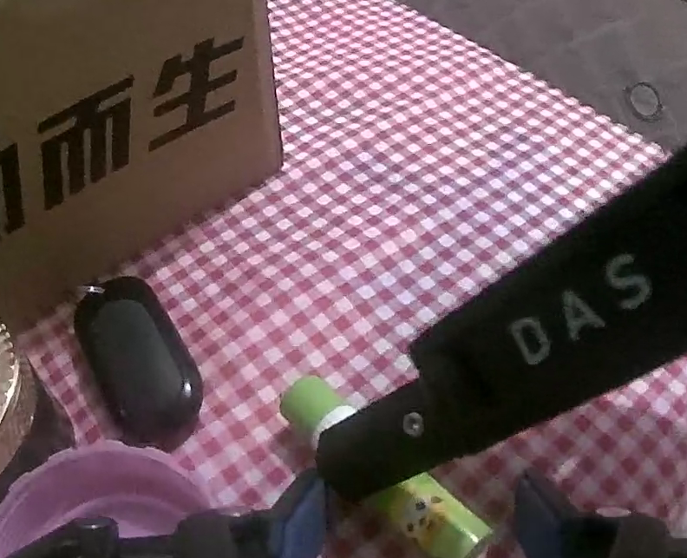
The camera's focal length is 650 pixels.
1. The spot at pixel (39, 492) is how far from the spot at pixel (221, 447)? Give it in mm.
That's roughly 52 mm.
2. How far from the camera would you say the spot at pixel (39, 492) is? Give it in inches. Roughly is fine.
6 in from the camera.
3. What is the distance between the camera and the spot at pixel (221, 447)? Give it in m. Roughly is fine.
0.17 m or so.
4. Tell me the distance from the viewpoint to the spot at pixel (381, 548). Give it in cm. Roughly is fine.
The camera is 15 cm from the spot at pixel (381, 548).
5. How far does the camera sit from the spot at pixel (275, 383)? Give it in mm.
Depth: 186 mm.
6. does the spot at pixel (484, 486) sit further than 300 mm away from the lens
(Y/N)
N
